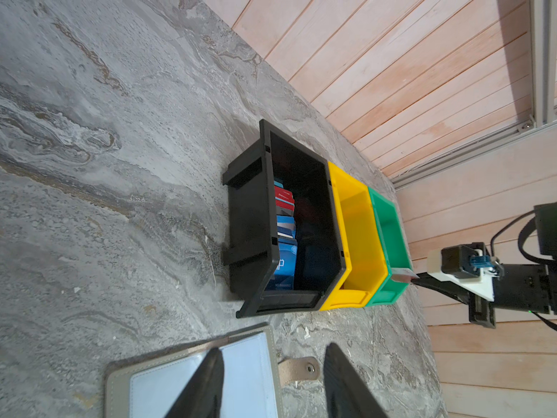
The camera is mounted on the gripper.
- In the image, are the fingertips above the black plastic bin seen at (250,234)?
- No.
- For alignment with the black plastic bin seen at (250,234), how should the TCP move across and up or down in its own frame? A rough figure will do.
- Shift 2 cm to the left and 3 cm down.
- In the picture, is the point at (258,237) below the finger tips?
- No.
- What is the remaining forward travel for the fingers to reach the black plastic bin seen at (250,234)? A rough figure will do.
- Approx. 15 cm.
